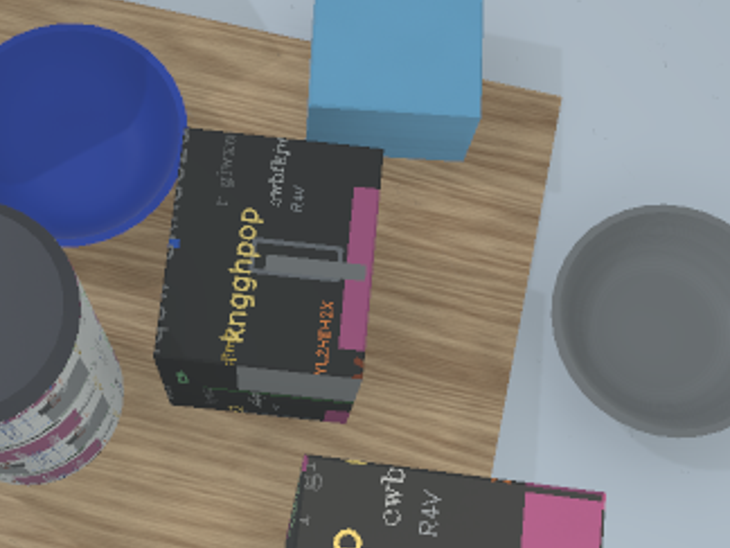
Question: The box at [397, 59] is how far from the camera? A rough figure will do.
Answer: approx. 18 in

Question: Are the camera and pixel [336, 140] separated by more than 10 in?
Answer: yes

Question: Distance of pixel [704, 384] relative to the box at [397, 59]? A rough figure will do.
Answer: approx. 6 in

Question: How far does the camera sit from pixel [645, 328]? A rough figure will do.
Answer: approx. 19 in

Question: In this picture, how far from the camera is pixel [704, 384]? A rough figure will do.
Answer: approx. 19 in

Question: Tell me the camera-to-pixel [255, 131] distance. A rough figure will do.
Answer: approx. 19 in

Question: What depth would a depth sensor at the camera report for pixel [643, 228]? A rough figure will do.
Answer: approx. 19 in

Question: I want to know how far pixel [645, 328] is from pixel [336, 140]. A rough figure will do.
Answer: approx. 5 in

